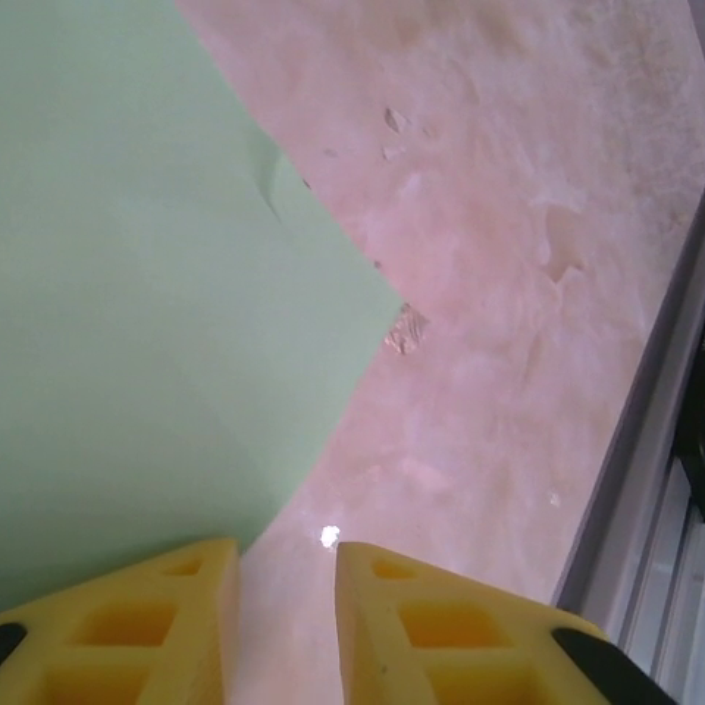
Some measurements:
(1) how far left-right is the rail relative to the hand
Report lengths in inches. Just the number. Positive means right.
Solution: 5.9
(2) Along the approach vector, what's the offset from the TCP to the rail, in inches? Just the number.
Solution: 4.7
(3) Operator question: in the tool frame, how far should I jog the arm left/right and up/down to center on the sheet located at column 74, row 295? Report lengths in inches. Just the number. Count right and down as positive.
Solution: [-1.3, -1.6]
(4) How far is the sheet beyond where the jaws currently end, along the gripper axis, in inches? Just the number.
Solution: 0.7
